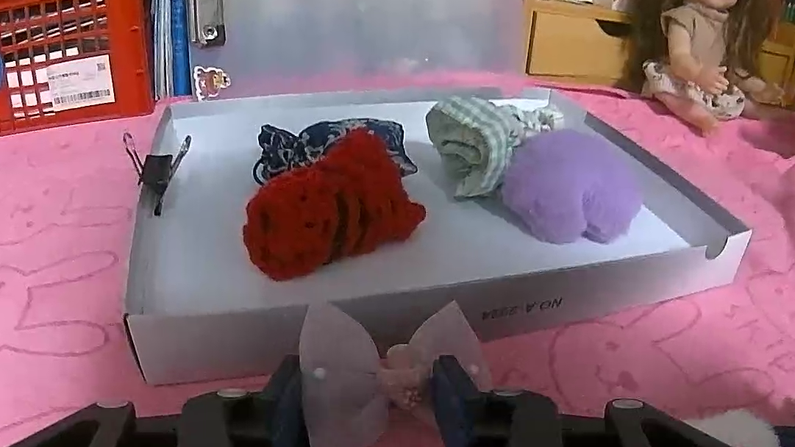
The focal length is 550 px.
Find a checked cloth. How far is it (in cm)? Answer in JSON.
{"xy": [471, 148], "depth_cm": 30.4}
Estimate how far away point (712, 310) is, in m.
0.242
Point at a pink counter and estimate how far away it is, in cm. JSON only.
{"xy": [8, 303], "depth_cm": 22.4}
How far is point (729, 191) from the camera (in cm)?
37.2
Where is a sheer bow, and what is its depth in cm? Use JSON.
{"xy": [354, 384], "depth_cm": 15.1}
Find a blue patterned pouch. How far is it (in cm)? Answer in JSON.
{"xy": [302, 145], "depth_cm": 29.9}
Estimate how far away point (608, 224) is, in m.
0.281
